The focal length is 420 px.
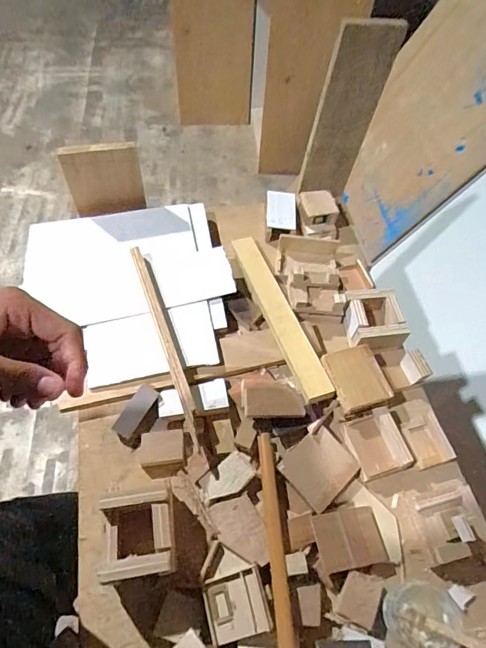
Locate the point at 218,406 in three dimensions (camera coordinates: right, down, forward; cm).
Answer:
(-3.6, 12.0, 61.1)

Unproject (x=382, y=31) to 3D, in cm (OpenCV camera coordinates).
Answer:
(20.3, -42.5, 60.8)

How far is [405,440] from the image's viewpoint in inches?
23.40

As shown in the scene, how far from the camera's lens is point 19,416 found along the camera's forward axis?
1.417 meters

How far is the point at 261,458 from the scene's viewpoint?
591mm

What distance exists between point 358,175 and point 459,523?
4.473 feet

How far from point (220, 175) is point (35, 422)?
1338mm

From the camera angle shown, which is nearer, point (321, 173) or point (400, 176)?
point (321, 173)

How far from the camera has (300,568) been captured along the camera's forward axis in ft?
1.652

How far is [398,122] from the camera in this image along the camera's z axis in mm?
1460

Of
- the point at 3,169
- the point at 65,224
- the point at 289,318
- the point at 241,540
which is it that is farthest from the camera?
the point at 3,169

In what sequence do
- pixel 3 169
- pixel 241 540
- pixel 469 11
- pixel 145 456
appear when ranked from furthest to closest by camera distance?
1. pixel 3 169
2. pixel 469 11
3. pixel 145 456
4. pixel 241 540

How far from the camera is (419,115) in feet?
4.579

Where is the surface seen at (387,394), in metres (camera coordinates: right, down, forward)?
(0.206, 0.101, 0.605)

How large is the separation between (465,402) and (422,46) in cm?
116.1

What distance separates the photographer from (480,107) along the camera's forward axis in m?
1.248

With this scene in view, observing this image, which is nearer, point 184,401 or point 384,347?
point 184,401

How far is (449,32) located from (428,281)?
78.9cm

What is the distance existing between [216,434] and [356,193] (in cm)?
128.8

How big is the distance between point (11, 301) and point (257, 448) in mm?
402

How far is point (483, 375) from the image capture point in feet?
3.610

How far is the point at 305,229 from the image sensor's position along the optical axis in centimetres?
81.3

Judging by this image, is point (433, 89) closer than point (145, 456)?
No
